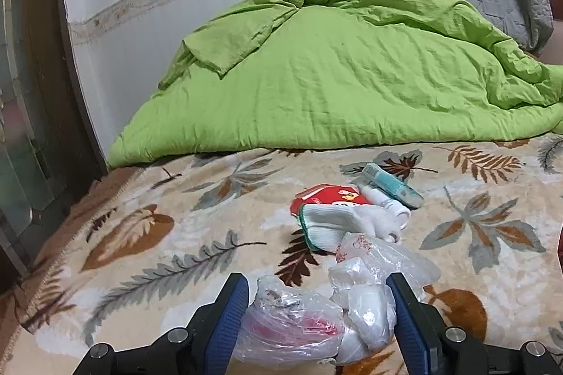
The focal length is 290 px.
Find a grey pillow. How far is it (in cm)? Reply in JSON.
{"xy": [513, 9], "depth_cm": 62.7}
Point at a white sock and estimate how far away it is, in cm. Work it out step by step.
Location: (324, 225)
Opposite edges: (302, 228), (400, 229)
Size in the image = √((400 - 302)² + (229 - 228)²) = 98 px
Physical size ≈ 9.8 cm
Depth = focal length · physical size / size in the image = 290 · 9.8 / 98 = 29.0 cm
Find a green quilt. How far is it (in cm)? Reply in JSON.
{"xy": [392, 60], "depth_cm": 58.3}
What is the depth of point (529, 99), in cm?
52.5
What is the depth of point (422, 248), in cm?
29.4
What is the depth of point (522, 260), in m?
0.246
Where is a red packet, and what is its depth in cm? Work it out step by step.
Location: (324, 194)
Opposite edges: (292, 202), (359, 191)
Size in the image = √((359 - 292)² + (202 - 191)²) = 68 px
Physical size ≈ 8.8 cm
Depth = focal length · physical size / size in the image = 290 · 8.8 / 68 = 37.5 cm
